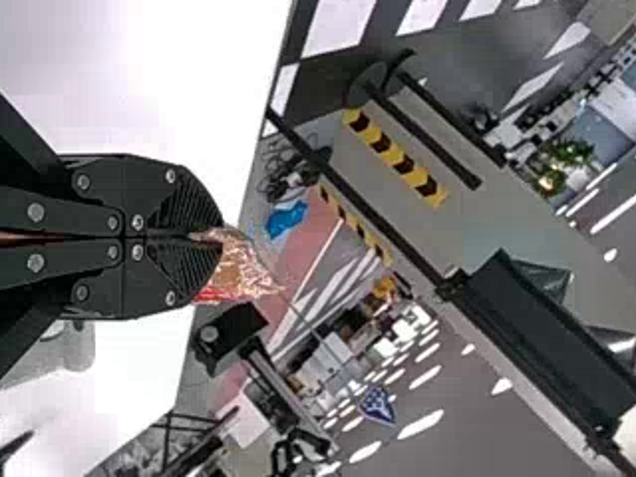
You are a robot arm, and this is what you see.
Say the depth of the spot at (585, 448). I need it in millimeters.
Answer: 2390 mm
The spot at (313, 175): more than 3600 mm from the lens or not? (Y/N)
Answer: N
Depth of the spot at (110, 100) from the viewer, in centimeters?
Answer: 41.4 cm
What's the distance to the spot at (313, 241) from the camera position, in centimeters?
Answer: 439.9 cm
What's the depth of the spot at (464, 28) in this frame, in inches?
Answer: 113.4 in
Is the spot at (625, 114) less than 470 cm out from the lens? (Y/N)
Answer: N
